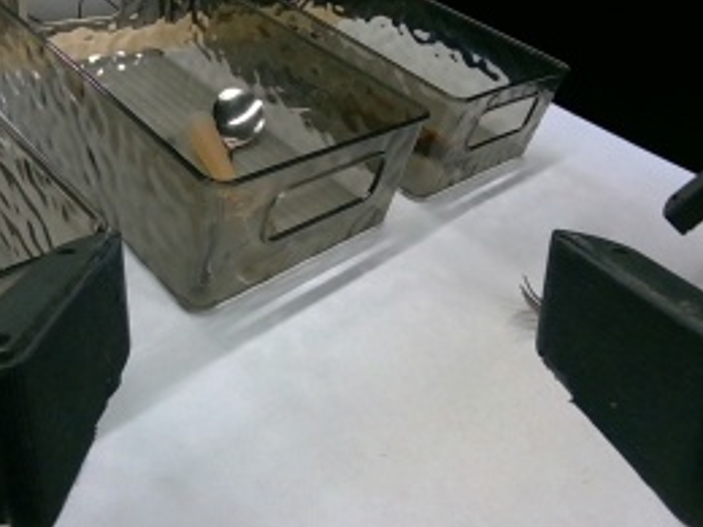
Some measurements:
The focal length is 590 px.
Q1. I need the width of the spoon. (Unit: cm) Return JSON.
A1. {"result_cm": 3.2}

Q2. Tell me the distance from the viewpoint to the spoon. (Unit: cm) Return JSON.
A2. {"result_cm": 37.7}

